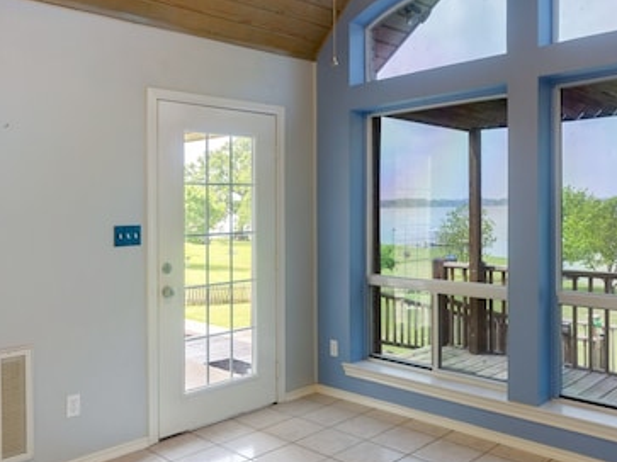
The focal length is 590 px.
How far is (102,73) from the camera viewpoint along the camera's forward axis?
3306 mm

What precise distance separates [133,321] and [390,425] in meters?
1.73

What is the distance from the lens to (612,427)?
2974 mm

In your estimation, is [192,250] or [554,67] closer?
[554,67]

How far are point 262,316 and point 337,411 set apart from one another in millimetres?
829

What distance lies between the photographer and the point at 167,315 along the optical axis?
362 cm

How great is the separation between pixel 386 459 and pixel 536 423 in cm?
87

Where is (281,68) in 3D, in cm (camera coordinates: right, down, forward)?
(-19, -116, 420)

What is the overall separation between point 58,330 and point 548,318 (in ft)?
8.83

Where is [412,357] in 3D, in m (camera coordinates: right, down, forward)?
(0.73, 0.89, 4.11)

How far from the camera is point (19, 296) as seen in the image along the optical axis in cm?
304

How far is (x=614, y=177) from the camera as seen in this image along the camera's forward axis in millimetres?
3089

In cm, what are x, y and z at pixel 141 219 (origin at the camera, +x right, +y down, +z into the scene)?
(-97, -6, 348)

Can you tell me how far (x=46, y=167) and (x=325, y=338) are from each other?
229 cm

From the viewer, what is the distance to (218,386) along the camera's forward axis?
3.89 m

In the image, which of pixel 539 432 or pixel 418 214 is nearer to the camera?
pixel 539 432

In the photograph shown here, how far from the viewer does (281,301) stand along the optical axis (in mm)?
4234

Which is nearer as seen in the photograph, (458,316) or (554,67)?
(554,67)

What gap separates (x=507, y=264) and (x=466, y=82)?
1.11 meters

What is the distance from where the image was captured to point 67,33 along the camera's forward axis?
317cm

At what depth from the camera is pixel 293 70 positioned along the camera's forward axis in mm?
4275
